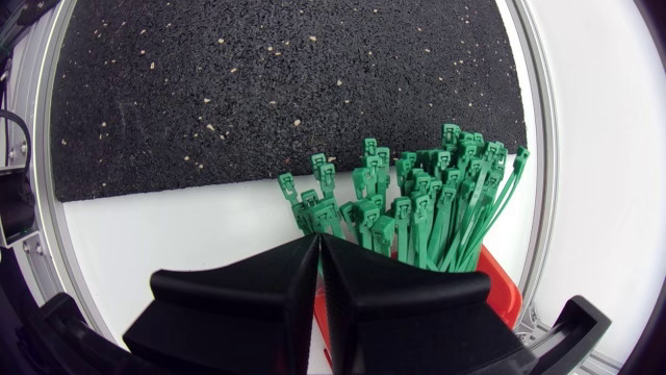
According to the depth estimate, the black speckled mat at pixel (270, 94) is 6.5 inches from the camera.
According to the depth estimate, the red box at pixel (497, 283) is 5.2 inches from the camera.
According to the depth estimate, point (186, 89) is 5.8 inches from the camera.
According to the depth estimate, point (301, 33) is 6.5 inches from the camera.
